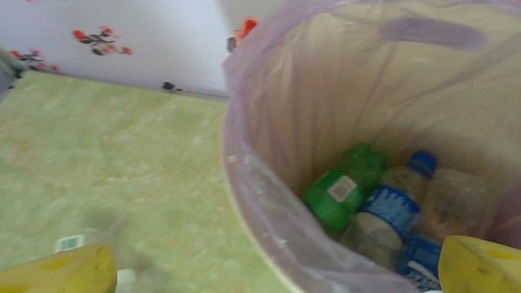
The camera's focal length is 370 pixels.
**From the camera's viewpoint, on which side of the green bottle at pixel <342, 190> is the pink liner at pixel <249, 200> located: left or right?
Options: right | left**
left

**Shifting the gripper to the camera's left: is that moving closer to the green bottle at pixel <342, 190>?
Options: yes | no**
no

**Sorting objects by depth in ascending order, with depth measured from the camera, which comes last, the pink liner at pixel <249, 200> or the green bottle at pixel <342, 190>?
Options: the pink liner | the green bottle**
the green bottle

**Suppose someone insists the pink liner at pixel <249, 200> is not closer to the camera than the green bottle at pixel <342, 190>. Are they right or wrong?
Options: wrong | right**
wrong

